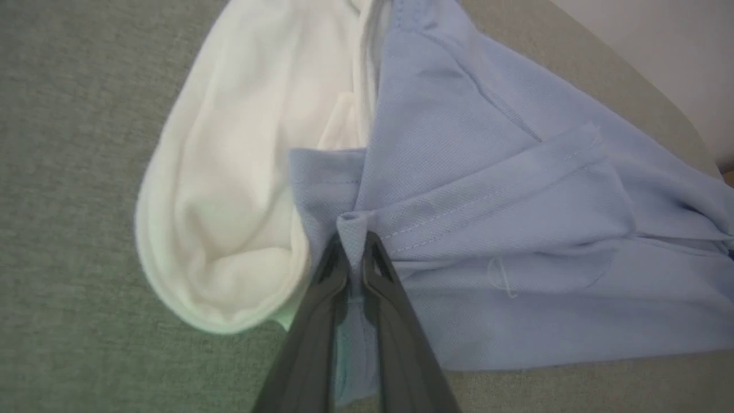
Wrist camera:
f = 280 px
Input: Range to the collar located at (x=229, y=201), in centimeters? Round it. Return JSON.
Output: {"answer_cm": 10}
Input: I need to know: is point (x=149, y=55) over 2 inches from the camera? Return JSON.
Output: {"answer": true}
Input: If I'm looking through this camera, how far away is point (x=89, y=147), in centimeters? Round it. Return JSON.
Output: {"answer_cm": 9}
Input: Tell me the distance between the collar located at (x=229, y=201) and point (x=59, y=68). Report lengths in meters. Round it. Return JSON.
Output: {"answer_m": 0.07}
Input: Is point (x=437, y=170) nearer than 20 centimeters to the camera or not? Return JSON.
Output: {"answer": true}
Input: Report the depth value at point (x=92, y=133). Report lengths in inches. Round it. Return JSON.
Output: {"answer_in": 3}
